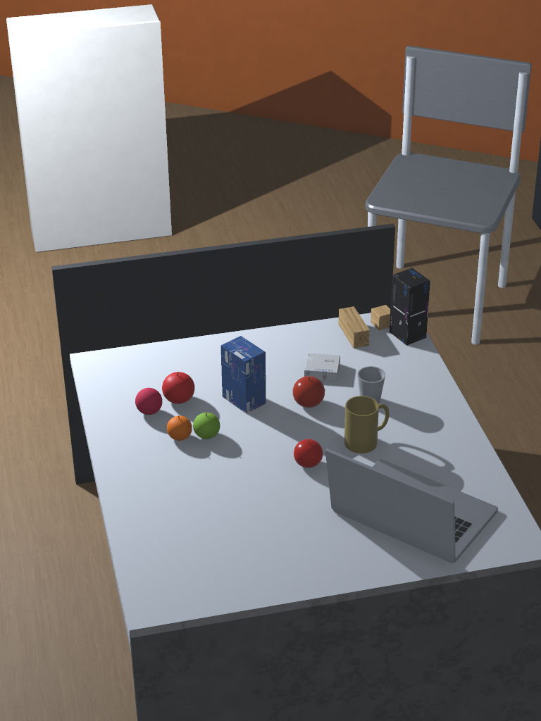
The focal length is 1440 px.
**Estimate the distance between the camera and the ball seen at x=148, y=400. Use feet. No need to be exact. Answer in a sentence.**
Measured from the camera, the ball seen at x=148, y=400 is 11 feet away.

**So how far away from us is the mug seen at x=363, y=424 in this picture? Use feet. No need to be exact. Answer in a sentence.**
The z-distance from the camera to the mug seen at x=363, y=424 is 11 feet.

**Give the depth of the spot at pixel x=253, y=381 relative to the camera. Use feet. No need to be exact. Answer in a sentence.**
The photo places the spot at pixel x=253, y=381 at a depth of 11 feet.

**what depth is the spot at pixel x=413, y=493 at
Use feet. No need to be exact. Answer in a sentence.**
The distance from the camera to the spot at pixel x=413, y=493 is 10 feet.

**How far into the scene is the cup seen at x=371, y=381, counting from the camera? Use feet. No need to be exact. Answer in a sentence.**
The z-distance from the camera to the cup seen at x=371, y=381 is 11 feet.

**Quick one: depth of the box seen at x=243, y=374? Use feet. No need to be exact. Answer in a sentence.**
The photo places the box seen at x=243, y=374 at a depth of 11 feet.

